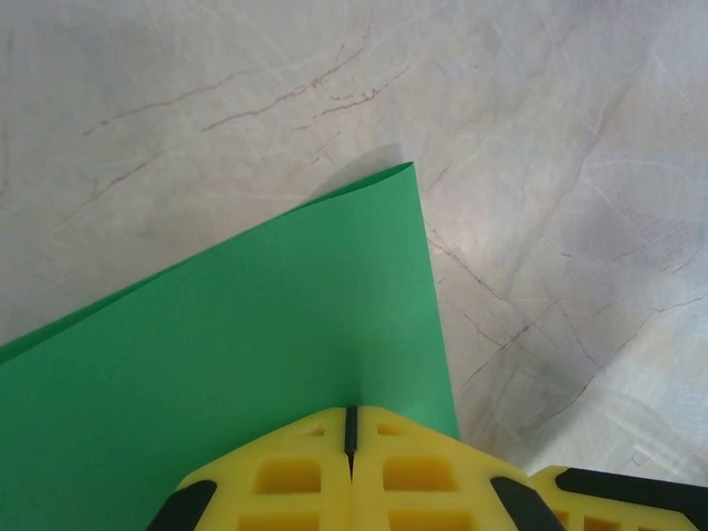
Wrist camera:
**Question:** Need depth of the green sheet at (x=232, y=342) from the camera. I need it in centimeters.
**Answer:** The depth of the green sheet at (x=232, y=342) is 7.1 cm.

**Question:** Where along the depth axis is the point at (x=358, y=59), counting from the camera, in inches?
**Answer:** In camera coordinates, the point at (x=358, y=59) has a depth of 2.7 in.

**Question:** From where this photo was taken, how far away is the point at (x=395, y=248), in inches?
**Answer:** The point at (x=395, y=248) sits 3.3 in from the camera.

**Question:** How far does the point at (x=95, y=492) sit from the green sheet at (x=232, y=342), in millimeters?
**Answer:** Measured in 3D, the distance from the green sheet at (x=232, y=342) to the point at (x=95, y=492) is 31 mm.

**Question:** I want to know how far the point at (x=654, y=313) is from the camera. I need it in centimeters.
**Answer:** The z-distance from the camera to the point at (x=654, y=313) is 16.7 cm.

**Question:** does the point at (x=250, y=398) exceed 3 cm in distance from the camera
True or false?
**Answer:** true

